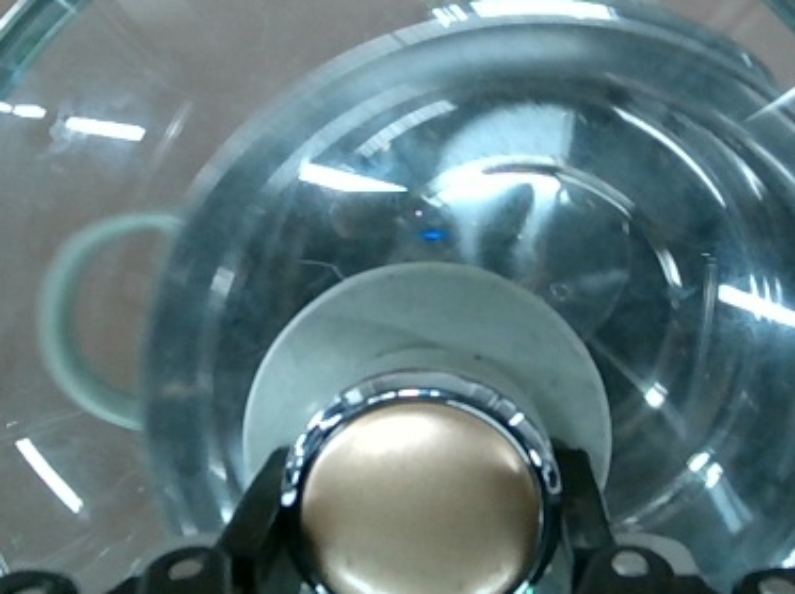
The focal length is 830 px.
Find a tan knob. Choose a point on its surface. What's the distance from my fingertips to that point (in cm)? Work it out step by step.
Where the fingertips would meet: pixel (428, 493), depth ≈ 16.4 cm
Tan knob: pixel (423, 514), depth ≈ 13.1 cm
Forward = object depth − fingertip depth = 13.1 − 16.4 = -3.3 cm
Right of the fingertips ≈ 0.1 cm
Down from the fingertips ≈ -1.0 cm
Distance = √(forward² + right² + down²) = √((-3.3)² + 0.1² + (-1.0)²) = 3.4 cm
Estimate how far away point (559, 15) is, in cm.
18.3
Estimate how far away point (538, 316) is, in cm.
16.0
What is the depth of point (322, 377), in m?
0.155
